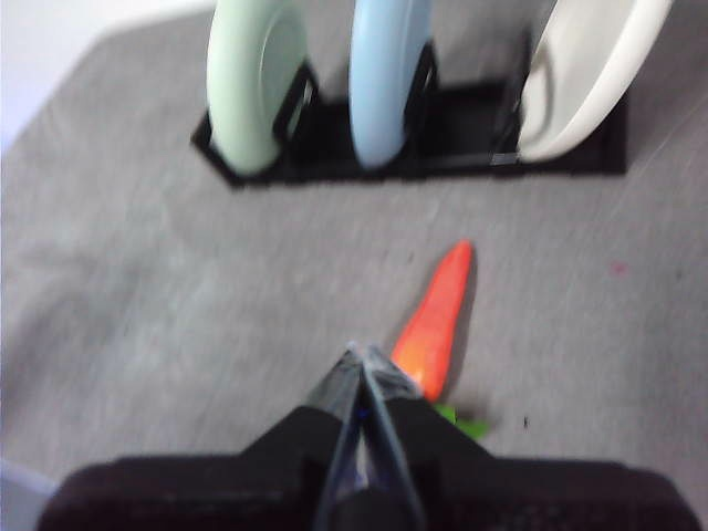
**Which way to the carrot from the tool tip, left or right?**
right

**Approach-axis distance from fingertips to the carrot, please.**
7.1 inches

